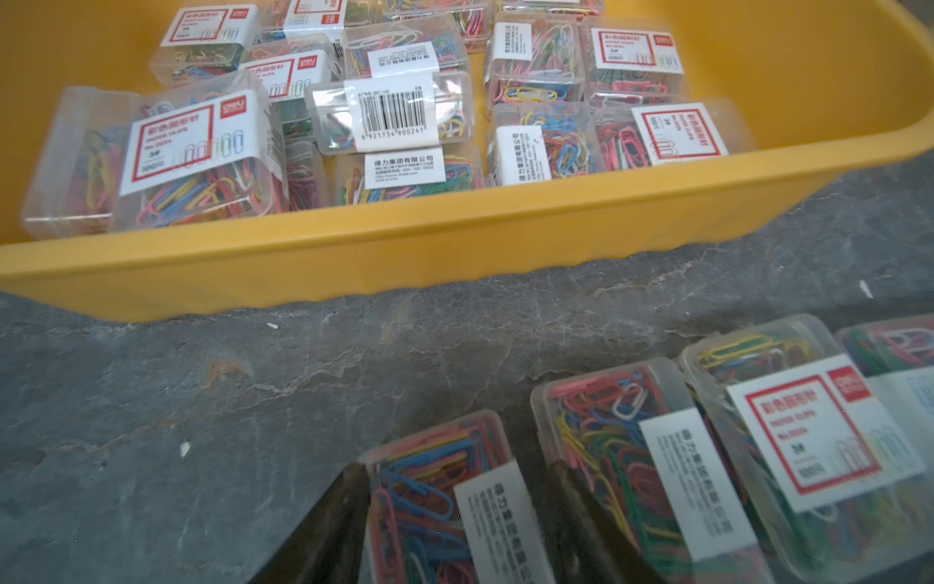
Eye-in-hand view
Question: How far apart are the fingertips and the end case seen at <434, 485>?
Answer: 1.5 centimeters.

